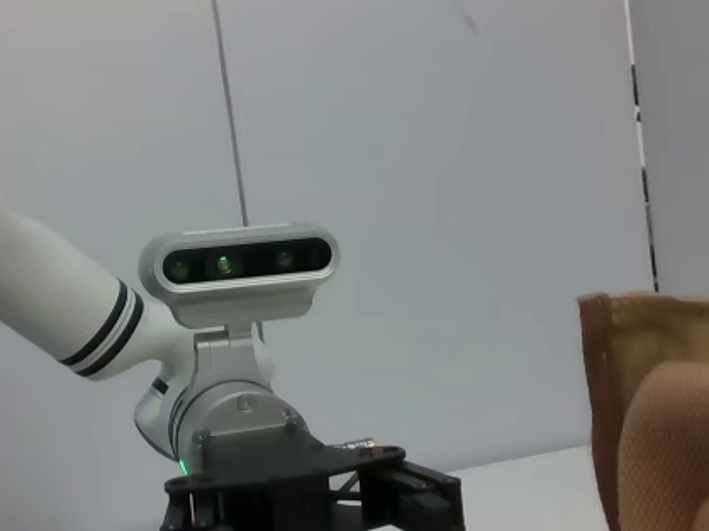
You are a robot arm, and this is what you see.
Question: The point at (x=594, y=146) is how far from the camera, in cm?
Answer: 103.0 cm

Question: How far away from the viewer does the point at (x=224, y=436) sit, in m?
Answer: 0.511 m

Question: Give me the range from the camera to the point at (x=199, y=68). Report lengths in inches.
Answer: 36.2 in

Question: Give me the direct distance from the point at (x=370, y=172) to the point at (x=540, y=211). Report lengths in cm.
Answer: 17.8 cm

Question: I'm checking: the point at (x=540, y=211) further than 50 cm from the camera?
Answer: yes

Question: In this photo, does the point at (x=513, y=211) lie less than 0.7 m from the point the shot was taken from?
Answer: no

